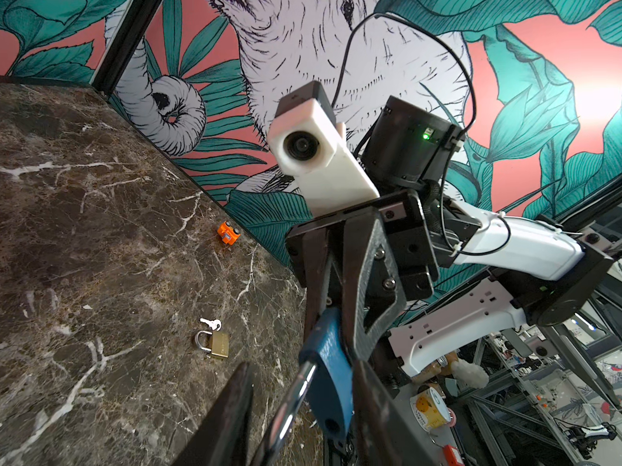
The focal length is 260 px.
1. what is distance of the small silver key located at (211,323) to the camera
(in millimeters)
~395 millimeters
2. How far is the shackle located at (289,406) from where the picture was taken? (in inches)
~3.4 inches
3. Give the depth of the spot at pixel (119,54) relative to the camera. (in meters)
~0.552 meters
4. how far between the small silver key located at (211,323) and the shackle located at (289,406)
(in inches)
~13.7 inches
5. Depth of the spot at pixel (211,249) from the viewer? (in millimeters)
~504 millimeters
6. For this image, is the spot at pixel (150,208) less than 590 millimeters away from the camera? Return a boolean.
true
